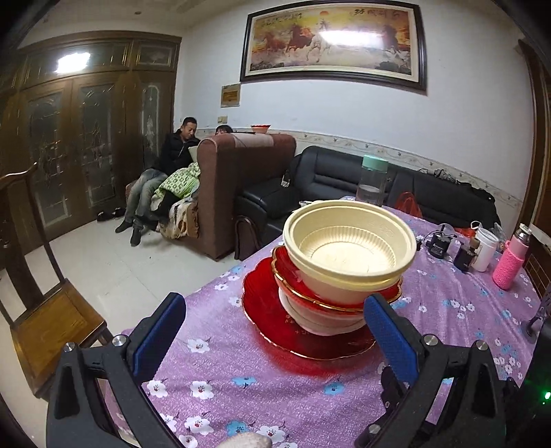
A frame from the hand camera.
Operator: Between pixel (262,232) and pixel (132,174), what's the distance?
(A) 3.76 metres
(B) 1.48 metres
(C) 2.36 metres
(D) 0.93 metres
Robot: (C)
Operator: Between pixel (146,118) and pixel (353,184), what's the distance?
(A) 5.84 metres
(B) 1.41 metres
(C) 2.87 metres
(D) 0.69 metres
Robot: (C)
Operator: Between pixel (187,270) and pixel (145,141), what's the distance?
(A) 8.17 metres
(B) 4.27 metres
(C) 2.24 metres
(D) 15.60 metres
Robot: (C)
